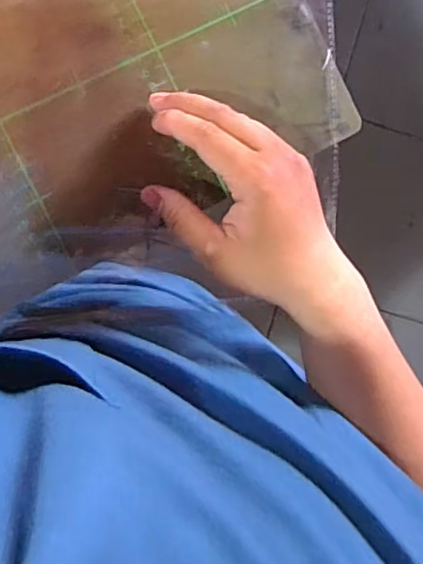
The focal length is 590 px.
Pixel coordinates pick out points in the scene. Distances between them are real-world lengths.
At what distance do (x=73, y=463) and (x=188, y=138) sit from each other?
0.175 meters

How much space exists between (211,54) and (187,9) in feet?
0.102

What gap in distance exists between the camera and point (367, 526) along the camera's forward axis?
24.2 cm

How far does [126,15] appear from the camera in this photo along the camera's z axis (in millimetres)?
337

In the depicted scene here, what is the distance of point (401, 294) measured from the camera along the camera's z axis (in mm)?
1485

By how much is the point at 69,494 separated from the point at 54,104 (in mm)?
229

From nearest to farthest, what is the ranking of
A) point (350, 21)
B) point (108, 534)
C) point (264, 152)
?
1. point (108, 534)
2. point (264, 152)
3. point (350, 21)

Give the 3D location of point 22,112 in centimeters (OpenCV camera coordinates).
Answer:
(-11.1, -10.0, 33.7)

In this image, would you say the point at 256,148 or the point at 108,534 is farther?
the point at 256,148

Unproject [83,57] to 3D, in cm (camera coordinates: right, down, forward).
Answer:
(-7.7, -13.4, 33.7)

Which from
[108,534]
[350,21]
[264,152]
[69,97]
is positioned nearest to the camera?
[108,534]

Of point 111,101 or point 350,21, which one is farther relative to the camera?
point 350,21

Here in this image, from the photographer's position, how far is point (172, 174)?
1.189 feet

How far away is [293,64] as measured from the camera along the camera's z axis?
14.13 inches

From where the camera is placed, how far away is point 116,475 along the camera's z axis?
208 millimetres

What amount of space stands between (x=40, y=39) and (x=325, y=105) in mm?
179

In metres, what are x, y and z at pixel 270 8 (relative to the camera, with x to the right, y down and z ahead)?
(0.037, -0.169, 0.348)

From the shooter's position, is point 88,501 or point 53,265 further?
point 53,265

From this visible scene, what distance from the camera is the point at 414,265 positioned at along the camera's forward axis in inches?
57.45

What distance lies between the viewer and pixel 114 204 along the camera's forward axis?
35.8 centimetres

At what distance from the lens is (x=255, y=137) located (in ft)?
1.022

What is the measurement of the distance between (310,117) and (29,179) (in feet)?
0.574

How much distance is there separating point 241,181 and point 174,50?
0.344ft
